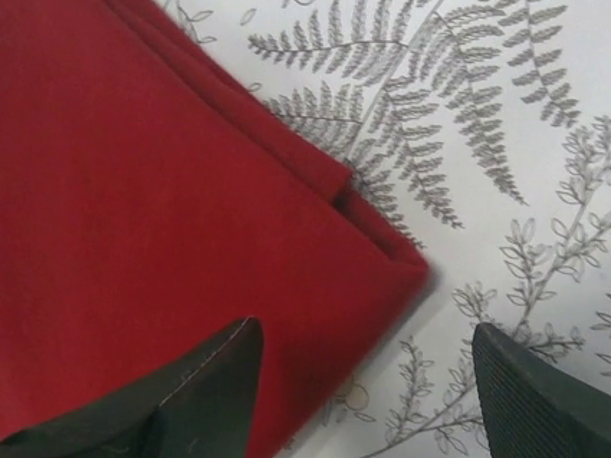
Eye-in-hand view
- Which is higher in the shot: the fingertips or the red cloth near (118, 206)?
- The red cloth near (118, 206)
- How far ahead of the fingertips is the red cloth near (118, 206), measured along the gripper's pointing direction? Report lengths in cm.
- 5.2 centimeters
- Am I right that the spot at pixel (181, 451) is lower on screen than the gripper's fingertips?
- Yes
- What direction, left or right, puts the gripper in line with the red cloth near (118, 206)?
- Left
